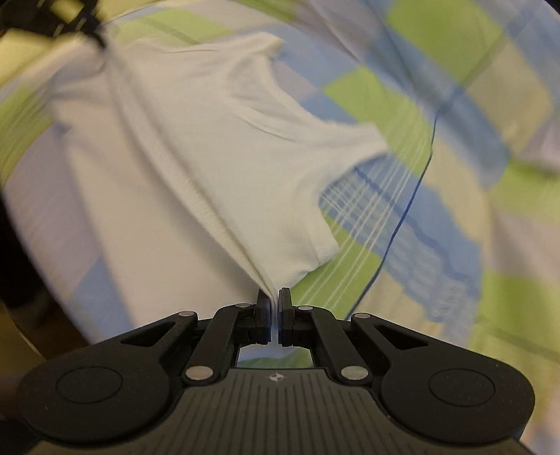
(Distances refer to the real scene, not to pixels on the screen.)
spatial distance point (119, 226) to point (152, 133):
0.087 m.
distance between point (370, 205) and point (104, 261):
0.236 m.
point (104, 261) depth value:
0.157 m.
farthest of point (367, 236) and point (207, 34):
Point (207, 34).
